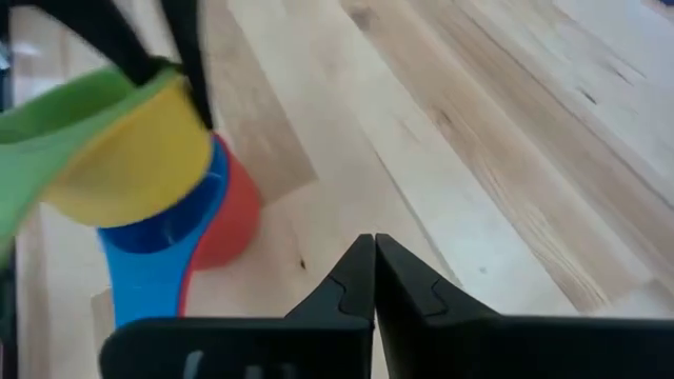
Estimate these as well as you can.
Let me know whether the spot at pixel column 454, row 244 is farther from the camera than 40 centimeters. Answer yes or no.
no

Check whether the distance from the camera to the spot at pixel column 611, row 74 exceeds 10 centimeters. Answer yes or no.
yes

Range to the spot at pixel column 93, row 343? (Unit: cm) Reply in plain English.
About 21.7 centimeters.

